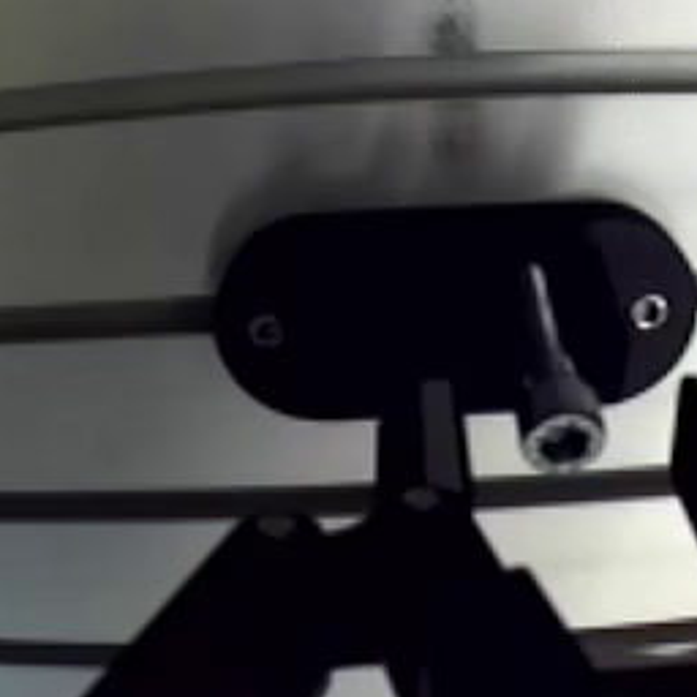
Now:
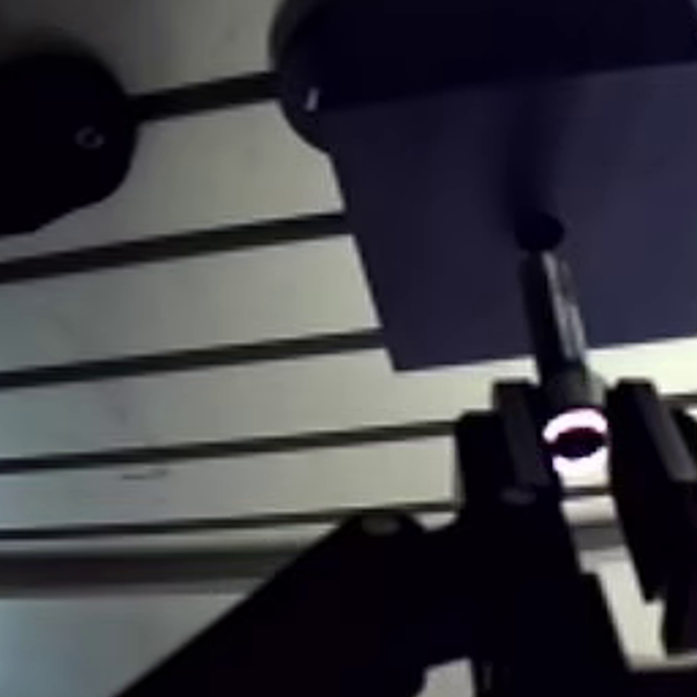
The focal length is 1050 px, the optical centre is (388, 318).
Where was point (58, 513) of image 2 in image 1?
out of view
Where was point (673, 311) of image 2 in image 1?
out of view
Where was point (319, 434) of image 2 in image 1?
out of view
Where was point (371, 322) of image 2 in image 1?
out of view
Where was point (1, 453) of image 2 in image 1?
out of view
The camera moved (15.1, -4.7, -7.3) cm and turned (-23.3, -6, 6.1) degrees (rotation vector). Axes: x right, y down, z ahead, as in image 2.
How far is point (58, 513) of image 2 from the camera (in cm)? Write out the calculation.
Match in image 1: out of view, so can't triangulate
Estimated depth ≈ 41.9 cm
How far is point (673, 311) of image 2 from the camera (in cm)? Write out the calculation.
Match in image 1: out of view, so can't triangulate
Estimated depth ≈ 22.4 cm
